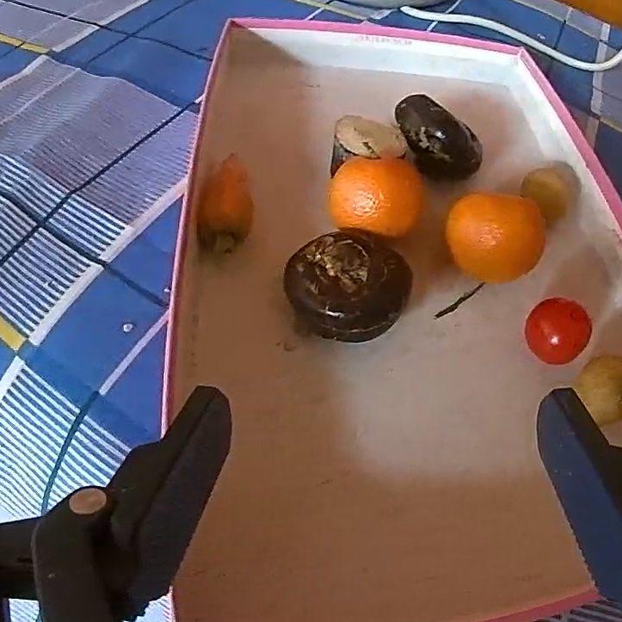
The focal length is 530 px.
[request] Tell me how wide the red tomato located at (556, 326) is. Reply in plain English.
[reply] Something like 2.5 cm.
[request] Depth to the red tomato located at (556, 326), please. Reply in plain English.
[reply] Its depth is about 18.6 cm.
